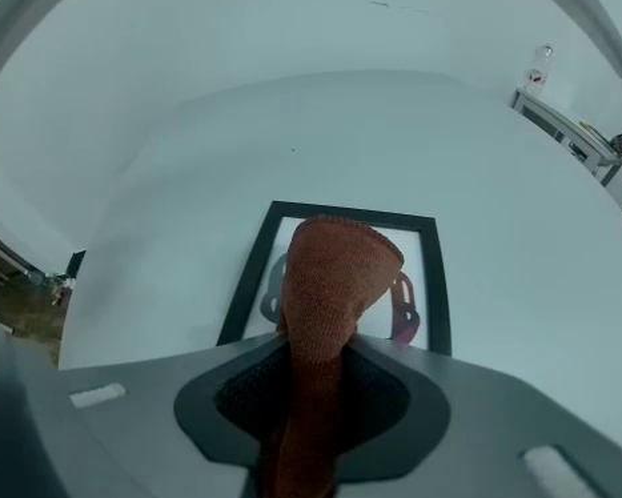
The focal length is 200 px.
> the point at (460, 136) further from lens than the point at (175, 132)
no
> What depth does the camera see the point at (196, 208) at? A rough figure will do. Don't use digits.
twenty-two centimetres
> Given the point at (244, 84) and the point at (235, 235), return the one farther from the camera.
the point at (244, 84)
